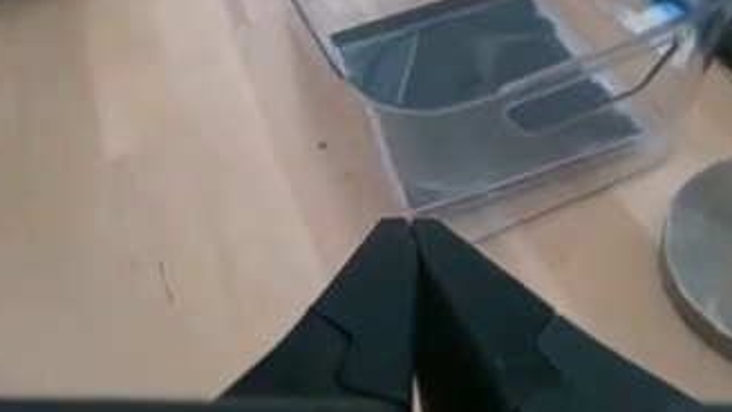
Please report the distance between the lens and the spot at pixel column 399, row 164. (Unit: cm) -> That's 35.5 cm.
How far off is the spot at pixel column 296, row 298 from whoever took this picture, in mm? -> That's 340 mm.
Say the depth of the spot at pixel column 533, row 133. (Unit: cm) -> 29.9 cm.
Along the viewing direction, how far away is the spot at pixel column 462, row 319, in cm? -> About 7.5 cm.
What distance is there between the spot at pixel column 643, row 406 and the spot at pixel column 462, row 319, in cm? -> approx 2.1 cm
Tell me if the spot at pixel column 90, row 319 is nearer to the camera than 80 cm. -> yep
